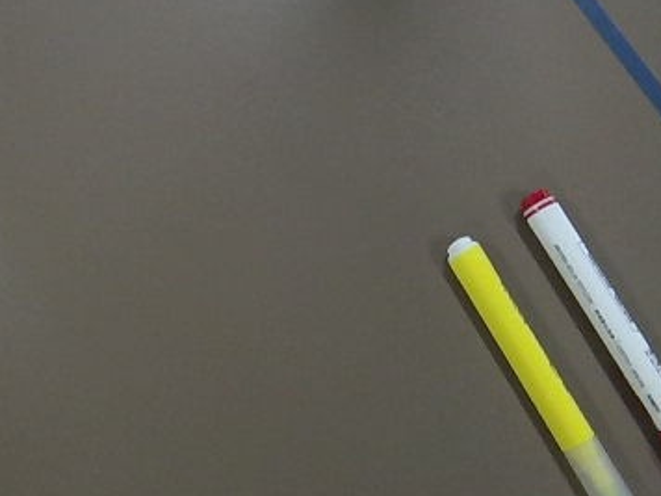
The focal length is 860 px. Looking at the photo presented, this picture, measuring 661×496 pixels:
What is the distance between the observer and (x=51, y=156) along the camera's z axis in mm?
388

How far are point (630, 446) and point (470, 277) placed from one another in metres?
0.099

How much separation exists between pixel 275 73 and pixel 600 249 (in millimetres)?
172

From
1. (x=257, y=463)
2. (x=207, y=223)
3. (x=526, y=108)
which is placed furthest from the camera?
(x=526, y=108)

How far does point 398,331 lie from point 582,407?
86mm

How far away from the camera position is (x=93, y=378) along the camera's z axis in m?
0.363

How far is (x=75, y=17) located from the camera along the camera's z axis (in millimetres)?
409

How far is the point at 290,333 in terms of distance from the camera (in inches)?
14.84

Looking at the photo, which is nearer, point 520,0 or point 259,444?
point 259,444

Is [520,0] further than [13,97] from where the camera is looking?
Yes

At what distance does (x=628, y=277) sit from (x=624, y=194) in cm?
4.0

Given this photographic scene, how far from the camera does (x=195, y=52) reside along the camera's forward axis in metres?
0.410

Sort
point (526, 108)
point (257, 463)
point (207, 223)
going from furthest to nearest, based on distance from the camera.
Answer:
point (526, 108), point (207, 223), point (257, 463)

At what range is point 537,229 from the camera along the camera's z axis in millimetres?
391

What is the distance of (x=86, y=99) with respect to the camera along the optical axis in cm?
39.8

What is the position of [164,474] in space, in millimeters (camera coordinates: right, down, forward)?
(-69, 94, 355)

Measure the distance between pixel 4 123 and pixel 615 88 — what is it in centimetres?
29.1

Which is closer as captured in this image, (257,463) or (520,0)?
(257,463)

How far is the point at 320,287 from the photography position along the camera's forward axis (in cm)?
38.4

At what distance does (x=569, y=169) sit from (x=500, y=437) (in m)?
0.130

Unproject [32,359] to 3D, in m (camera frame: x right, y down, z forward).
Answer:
(-0.128, 0.048, 0.362)

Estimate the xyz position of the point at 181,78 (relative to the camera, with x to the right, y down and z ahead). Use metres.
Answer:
(-0.071, -0.080, 0.405)

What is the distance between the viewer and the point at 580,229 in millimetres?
404
